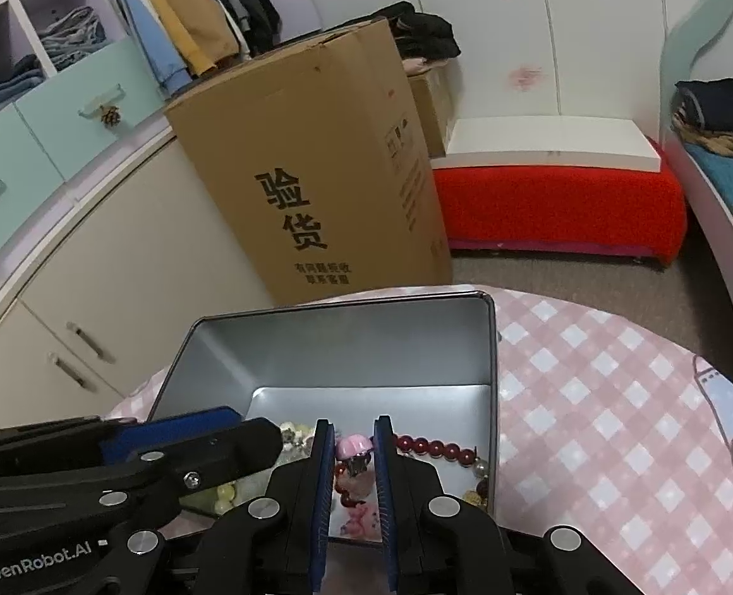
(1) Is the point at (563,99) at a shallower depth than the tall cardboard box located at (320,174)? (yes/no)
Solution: no
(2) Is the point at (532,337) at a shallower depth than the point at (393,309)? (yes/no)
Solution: no
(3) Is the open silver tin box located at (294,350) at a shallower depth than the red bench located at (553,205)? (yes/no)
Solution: yes
